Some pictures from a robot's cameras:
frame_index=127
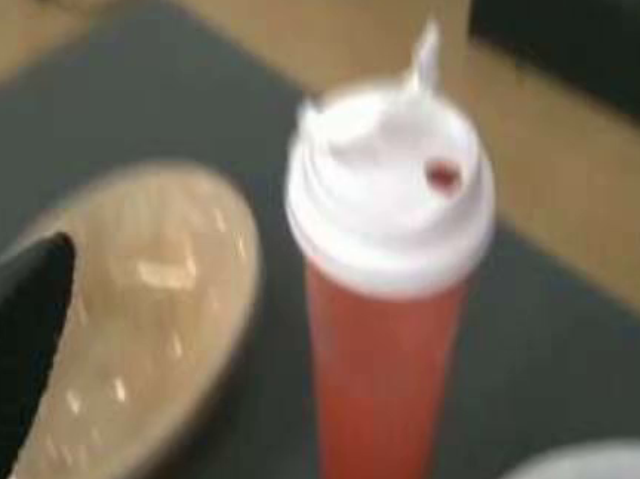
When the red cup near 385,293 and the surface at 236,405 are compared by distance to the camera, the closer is the red cup near 385,293.
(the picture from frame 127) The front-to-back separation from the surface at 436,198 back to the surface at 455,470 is 0.155 metres.
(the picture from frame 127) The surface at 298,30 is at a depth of 0.712 metres.
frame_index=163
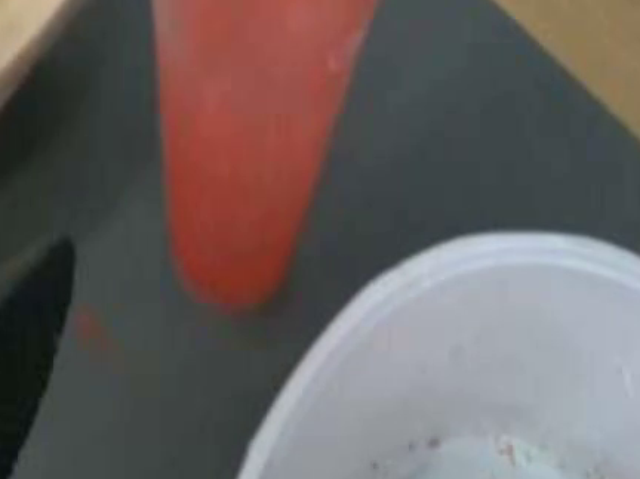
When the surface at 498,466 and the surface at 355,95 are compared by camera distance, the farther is the surface at 355,95.
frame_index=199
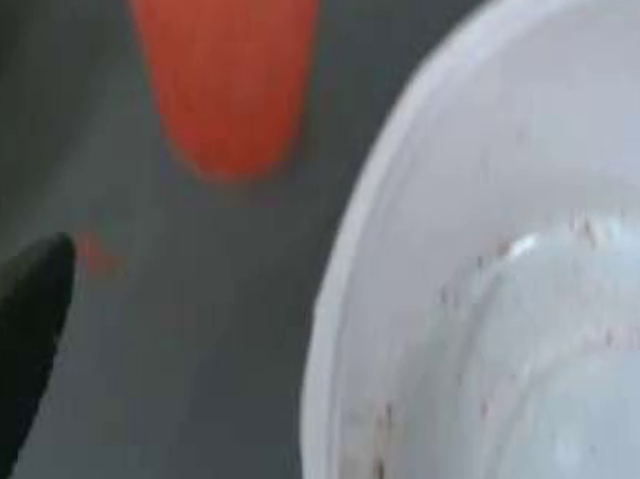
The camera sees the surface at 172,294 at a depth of 0.256 metres.
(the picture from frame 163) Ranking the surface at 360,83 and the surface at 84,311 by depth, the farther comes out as the surface at 360,83.
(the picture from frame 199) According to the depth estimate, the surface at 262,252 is 0.264 metres from the camera.
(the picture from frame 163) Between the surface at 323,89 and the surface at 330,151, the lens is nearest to the surface at 323,89.
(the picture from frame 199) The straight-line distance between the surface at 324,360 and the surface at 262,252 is 0.107 metres.
